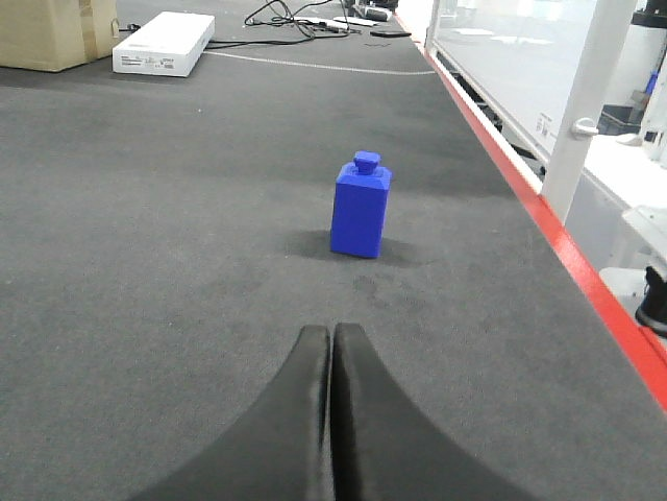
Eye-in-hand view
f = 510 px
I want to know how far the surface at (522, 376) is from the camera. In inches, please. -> Roughly 14.0 in.
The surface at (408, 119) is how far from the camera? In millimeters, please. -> The camera is 925 mm from the surface at (408, 119).
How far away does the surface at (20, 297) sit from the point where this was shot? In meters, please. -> I'd say 0.385 m.
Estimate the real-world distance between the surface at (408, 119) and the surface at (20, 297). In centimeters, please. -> Approximately 69.9 cm.
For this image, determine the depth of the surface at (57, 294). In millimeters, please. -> About 392 mm.
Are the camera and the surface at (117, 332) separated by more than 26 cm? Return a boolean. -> True
